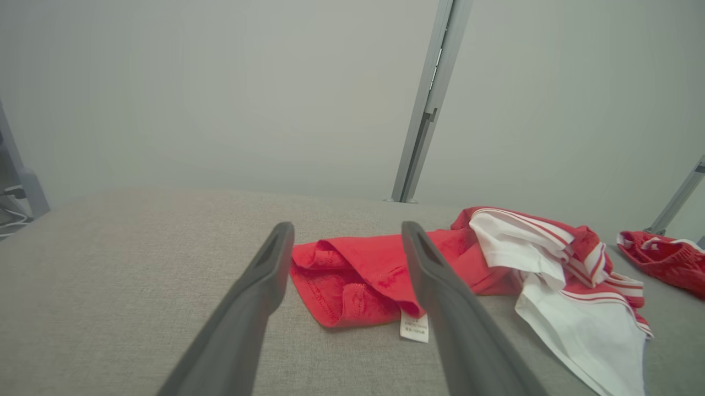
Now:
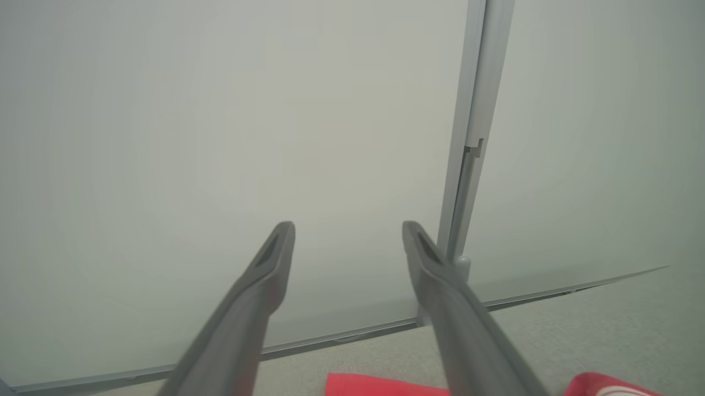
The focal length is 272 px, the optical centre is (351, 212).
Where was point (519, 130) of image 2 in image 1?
[463, 111]
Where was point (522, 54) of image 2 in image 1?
[469, 58]
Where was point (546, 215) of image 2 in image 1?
[479, 183]
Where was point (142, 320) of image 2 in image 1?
[182, 184]
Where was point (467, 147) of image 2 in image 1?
[425, 113]
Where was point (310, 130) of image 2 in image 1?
[323, 76]
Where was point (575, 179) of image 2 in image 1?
[502, 159]
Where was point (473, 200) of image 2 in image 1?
[425, 156]
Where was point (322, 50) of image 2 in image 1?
[340, 27]
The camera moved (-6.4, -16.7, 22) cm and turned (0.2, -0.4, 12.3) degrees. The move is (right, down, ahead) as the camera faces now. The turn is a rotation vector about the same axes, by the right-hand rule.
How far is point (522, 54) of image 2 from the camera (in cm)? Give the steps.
In image 1: (469, 58)
Lens distortion: too large to triangulate
Depth by eye ≈ 40.0 cm
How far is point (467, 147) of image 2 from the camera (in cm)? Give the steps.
In image 1: (425, 113)
Lens distortion: small
Without the rotation = (425, 113) rotated by (-0.2, 0.4, -12.3) degrees = (404, 100)
Shift in x = 404 - 467 = -63 px
Pixels from centre = 404 - 351 = 53 px
Depth = (focal length * move right - pixels from centre * move ahead) / shift = (272 * (-6.4) - 53 * 22) / (-63) = (-1740.8 - 1166) / (-63) = -2906.8 / (-63) = 46.1 cm
